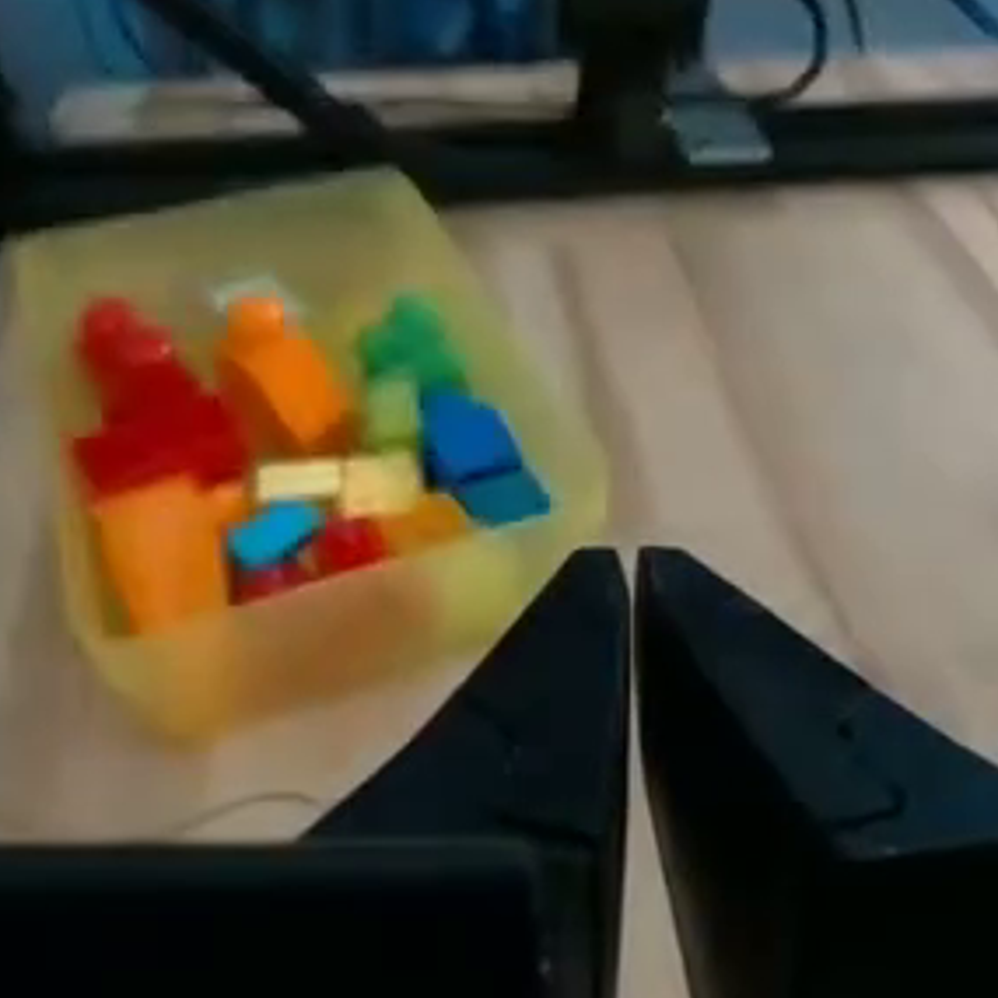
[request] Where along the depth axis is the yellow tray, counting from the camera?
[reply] 57.6 centimetres
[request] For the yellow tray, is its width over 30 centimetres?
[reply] No
